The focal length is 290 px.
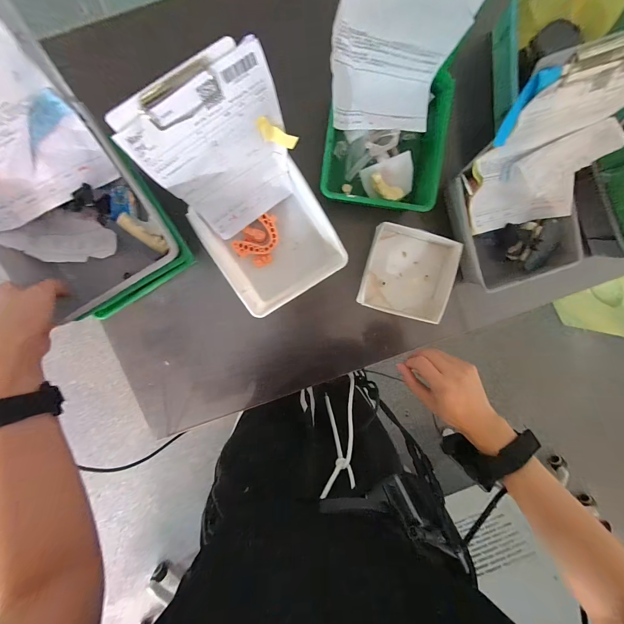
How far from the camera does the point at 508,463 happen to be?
336 millimetres

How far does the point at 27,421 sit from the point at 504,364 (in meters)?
2.102

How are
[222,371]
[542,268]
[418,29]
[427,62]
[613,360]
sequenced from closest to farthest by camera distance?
[418,29] → [427,62] → [542,268] → [222,371] → [613,360]

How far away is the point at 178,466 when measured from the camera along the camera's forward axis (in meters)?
1.478

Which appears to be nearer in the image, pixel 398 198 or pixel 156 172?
pixel 156 172

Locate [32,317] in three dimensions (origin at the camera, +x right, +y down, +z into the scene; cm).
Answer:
(-26.8, 0.6, 27.6)

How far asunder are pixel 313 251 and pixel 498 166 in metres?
0.275

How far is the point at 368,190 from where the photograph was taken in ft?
1.405

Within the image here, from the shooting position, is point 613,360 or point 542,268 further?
point 613,360

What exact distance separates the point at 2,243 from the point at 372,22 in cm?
45.4

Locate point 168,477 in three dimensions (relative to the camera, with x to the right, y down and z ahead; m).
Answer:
(-0.738, 0.849, 1.480)

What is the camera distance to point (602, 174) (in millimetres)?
401

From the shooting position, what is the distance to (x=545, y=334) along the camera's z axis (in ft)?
5.110

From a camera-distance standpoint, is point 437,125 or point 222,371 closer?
point 437,125

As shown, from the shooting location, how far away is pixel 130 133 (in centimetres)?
25.1

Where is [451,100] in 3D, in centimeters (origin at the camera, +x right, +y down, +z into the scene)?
(18.0, -27.4, 37.3)

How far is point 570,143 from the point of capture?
0.358 meters

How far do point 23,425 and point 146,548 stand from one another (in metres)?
1.758

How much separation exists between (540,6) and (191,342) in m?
0.722

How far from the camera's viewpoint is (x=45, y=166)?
304mm

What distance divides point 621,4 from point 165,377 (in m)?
0.844

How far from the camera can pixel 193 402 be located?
0.510m

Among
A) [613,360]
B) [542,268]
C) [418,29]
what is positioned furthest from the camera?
[613,360]
